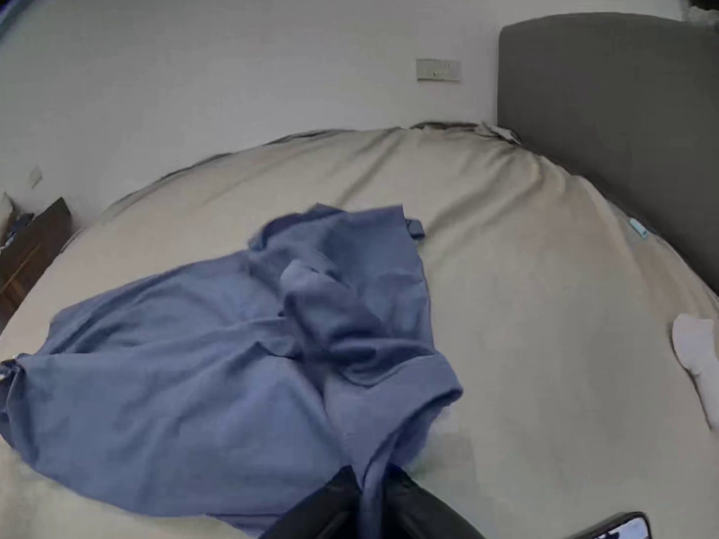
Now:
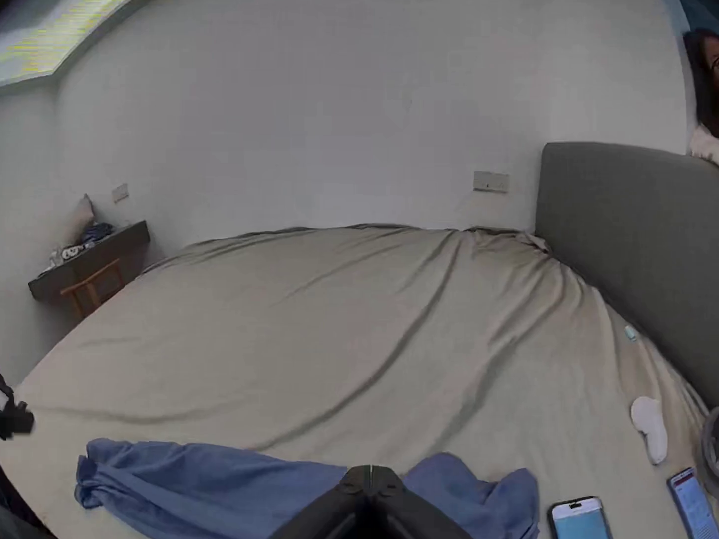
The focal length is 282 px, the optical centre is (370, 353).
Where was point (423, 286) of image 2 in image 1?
[344, 177]
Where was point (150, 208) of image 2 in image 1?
[67, 184]
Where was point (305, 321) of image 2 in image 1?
[179, 251]
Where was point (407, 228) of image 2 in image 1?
[340, 131]
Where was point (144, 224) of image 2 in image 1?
[61, 201]
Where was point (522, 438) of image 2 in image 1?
[507, 397]
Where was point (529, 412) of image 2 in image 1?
[517, 342]
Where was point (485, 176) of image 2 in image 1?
[430, 64]
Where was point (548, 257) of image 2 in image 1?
[517, 147]
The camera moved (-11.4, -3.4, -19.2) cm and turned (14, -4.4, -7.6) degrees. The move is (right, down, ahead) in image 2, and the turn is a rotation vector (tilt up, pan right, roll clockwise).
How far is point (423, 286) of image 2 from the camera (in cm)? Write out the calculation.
Match in image 1: (344, 177)
Lens distortion: too large to triangulate
Estimated depth ≈ 73.7 cm
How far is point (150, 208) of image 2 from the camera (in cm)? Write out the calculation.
Match in image 1: (67, 184)
Lens distortion: too large to triangulate
Estimated depth ≈ 124.4 cm
